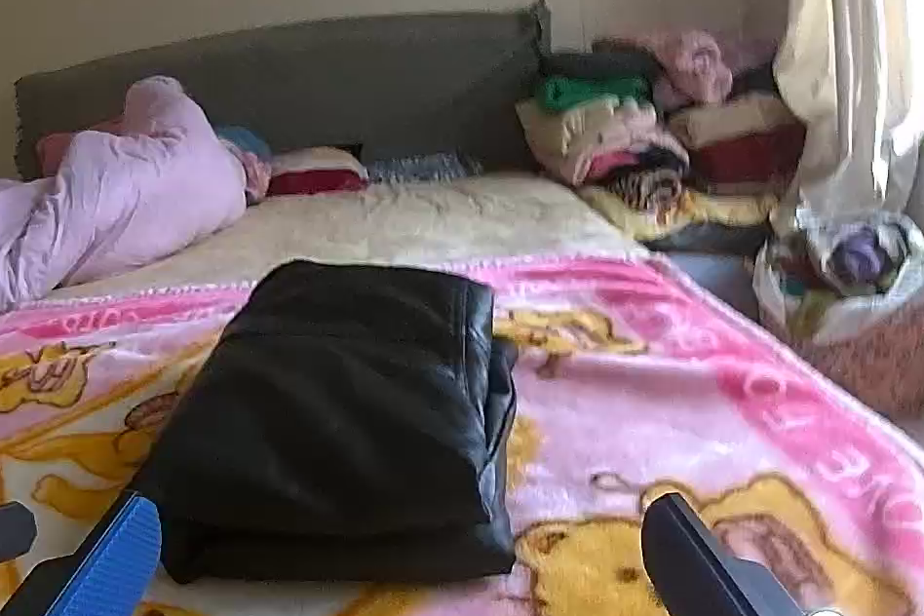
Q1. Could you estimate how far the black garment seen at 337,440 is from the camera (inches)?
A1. 12.0

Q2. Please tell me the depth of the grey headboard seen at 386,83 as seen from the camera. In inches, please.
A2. 78.4

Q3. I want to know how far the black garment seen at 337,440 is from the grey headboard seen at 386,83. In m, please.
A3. 1.932

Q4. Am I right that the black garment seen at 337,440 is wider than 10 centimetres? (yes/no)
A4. Yes.

